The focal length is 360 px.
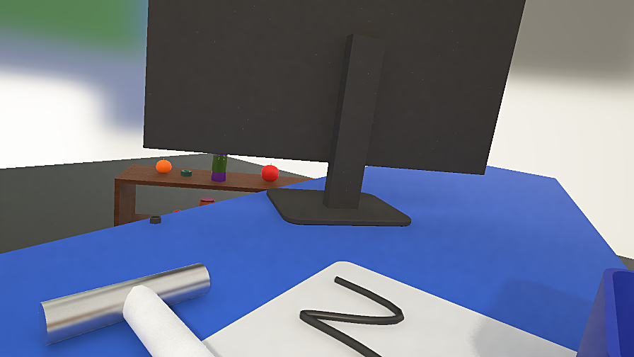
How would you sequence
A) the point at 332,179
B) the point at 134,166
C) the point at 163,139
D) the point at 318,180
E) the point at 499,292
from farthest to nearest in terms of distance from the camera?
the point at 134,166
the point at 318,180
the point at 332,179
the point at 163,139
the point at 499,292

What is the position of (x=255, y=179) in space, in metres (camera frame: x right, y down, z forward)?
(-0.281, 0.005, 1.645)

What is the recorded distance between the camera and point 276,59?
1.729 feet

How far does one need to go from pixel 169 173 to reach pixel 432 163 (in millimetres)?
1223

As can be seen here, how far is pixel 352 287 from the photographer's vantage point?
0.346m

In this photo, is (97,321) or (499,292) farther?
(499,292)

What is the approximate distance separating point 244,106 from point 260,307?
12.52 inches

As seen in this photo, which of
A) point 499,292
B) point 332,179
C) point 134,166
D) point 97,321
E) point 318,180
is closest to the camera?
point 97,321

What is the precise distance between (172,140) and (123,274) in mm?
233

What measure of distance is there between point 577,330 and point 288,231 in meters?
0.328

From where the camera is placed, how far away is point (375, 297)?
332 millimetres

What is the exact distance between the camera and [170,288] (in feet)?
0.899

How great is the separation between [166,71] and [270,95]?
145mm

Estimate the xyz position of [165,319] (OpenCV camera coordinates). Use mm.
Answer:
(-96, 90, 229)

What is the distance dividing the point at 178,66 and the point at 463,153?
0.513 meters

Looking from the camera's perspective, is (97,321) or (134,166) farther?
(134,166)

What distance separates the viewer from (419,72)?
0.608 metres

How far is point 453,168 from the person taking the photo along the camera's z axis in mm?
679

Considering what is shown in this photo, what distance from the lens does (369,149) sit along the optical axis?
24.10 inches

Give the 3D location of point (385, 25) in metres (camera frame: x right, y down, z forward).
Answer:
(0.108, -0.243, 0.568)

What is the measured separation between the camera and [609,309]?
7.44 inches

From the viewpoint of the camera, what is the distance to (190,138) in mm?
515

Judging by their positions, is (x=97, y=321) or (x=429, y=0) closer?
(x=97, y=321)
